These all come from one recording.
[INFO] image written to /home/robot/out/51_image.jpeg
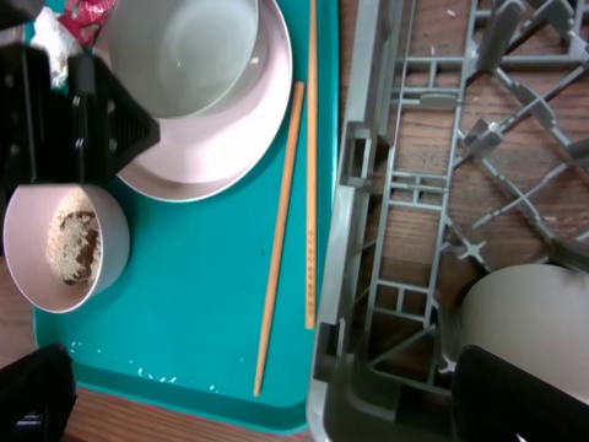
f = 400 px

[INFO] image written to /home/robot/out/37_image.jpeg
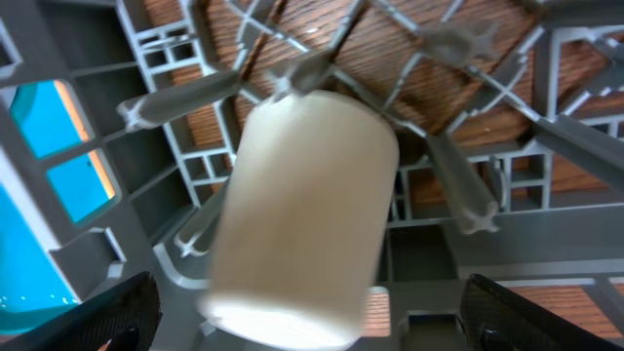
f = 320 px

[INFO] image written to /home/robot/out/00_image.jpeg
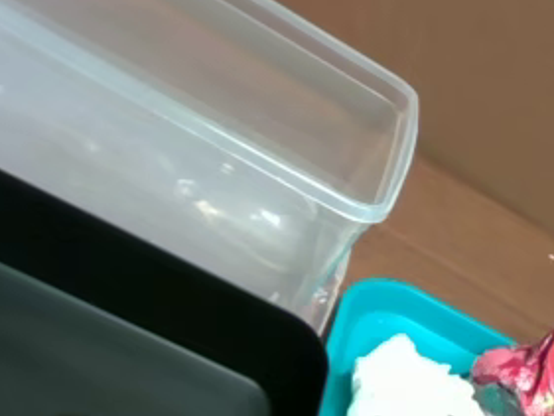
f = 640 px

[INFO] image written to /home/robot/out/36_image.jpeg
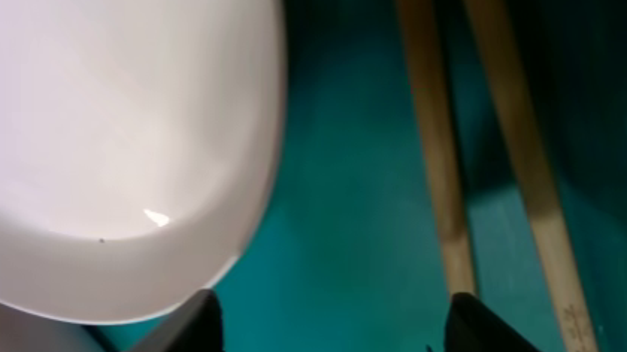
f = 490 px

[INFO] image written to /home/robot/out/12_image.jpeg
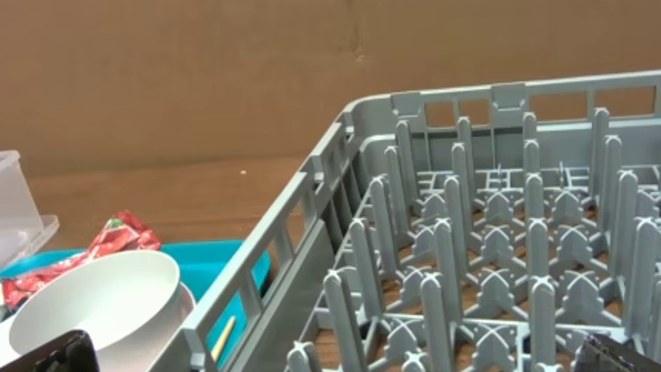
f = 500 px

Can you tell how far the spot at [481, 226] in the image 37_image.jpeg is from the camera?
It's roughly 9.5 cm from the lens.
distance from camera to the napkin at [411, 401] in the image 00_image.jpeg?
30.2 cm, roughly.
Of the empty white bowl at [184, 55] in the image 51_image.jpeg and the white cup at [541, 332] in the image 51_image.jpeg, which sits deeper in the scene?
The empty white bowl is the more distant one.
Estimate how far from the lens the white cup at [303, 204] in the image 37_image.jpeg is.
It's roughly 10.9 cm from the lens.
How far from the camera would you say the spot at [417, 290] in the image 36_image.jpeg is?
Its depth is about 13.2 cm.
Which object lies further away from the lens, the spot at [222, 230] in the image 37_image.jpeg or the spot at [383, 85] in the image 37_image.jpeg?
The spot at [383, 85] in the image 37_image.jpeg, it's more distant.
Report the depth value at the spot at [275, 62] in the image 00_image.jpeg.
Somewhere near 43.2 cm.
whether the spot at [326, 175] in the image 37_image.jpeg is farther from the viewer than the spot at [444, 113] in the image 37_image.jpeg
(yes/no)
no
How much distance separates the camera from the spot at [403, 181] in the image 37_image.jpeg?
That's 17.7 cm.
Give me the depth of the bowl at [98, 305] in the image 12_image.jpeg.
Its depth is about 40.8 cm.
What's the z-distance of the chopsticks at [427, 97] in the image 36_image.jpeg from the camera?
Its depth is about 10.3 cm.
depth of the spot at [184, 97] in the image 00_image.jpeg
Around 46.2 cm.
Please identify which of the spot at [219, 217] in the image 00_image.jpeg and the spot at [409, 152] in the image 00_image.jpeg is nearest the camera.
The closer one is the spot at [219, 217] in the image 00_image.jpeg.
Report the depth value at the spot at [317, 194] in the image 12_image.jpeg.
38.2 cm or so.
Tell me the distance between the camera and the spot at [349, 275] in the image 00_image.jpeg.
41.1 cm, roughly.
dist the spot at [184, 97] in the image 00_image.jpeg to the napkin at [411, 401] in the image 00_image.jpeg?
About 26.5 cm.
